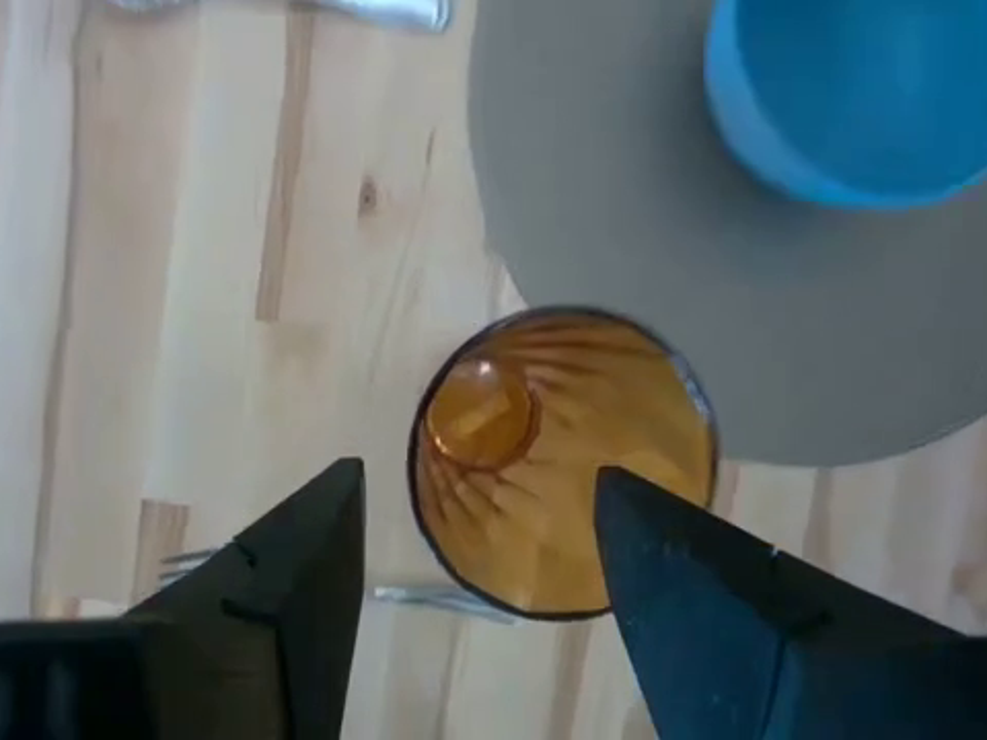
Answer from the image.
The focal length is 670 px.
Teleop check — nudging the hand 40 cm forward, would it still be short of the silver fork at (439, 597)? No.
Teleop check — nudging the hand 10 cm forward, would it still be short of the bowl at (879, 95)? Yes.
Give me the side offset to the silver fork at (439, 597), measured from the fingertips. Left 0.6 cm.
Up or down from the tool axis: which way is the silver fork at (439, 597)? Down.
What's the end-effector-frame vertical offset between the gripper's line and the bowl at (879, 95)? Up 7.5 cm.
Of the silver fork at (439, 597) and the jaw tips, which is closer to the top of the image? The jaw tips.
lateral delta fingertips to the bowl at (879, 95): Right 22.0 cm.
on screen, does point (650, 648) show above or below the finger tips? Below.
